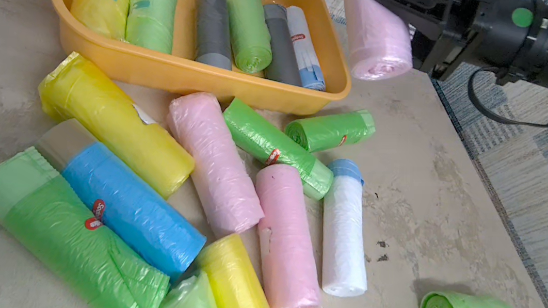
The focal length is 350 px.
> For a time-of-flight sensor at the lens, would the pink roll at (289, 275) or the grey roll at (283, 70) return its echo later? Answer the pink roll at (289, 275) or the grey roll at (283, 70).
The grey roll.
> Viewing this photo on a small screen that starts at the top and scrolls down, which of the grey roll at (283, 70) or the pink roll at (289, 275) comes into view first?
The grey roll.
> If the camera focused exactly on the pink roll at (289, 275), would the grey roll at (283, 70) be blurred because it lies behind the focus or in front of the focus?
Behind the focus.
